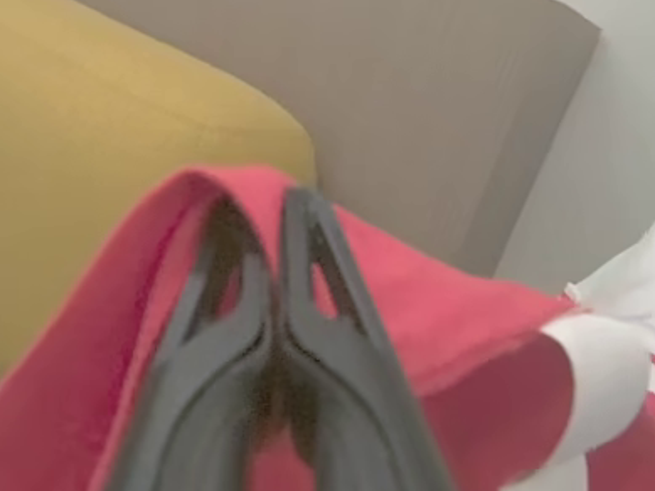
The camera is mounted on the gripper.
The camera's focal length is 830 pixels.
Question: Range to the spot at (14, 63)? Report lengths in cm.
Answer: Around 89.4 cm

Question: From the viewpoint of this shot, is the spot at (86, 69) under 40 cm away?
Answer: No

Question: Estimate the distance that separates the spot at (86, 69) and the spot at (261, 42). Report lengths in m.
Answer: Around 0.283 m

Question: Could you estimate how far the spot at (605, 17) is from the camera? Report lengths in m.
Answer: Around 1.127 m

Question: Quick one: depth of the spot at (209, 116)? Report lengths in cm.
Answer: Around 84.1 cm

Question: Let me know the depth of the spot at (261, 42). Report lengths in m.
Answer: Around 1.081 m

